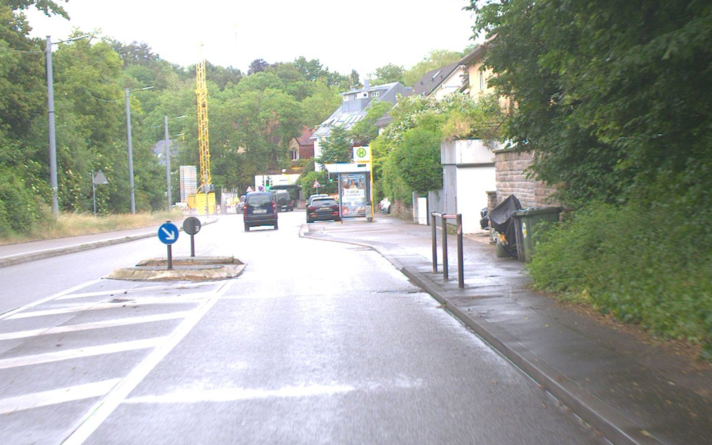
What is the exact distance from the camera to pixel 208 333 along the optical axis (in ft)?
61.2

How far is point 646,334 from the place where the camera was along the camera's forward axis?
52.3ft

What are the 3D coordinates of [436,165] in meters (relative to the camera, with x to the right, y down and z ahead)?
(3.24, -2.29, 68.56)

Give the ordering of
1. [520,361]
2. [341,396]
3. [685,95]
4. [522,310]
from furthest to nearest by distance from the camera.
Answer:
[522,310]
[685,95]
[520,361]
[341,396]

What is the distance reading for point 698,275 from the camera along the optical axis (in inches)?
562

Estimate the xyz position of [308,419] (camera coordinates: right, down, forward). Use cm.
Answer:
(-32, 134, 1163)

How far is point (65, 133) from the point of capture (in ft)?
244

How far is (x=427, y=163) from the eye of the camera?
68708 mm

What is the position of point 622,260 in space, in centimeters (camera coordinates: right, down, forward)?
(284, 40, 1802)

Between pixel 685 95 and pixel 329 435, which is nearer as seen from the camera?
pixel 329 435

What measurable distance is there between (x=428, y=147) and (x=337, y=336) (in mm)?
50911

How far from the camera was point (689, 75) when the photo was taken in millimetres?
17086

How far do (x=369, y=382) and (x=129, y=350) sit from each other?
3515mm

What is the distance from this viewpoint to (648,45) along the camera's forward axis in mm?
16447

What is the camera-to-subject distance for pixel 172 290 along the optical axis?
2674 cm

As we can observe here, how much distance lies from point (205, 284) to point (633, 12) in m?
13.4

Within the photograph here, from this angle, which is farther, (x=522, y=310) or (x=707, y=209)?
(x=522, y=310)

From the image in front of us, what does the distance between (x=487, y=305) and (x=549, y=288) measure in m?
2.11

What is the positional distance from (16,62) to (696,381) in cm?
6626

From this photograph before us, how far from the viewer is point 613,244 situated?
20.2 m

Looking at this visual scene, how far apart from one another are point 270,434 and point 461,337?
23.3 feet

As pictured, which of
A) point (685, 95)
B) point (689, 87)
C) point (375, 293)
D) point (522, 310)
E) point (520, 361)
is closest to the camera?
point (520, 361)

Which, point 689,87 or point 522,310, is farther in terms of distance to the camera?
point 522,310
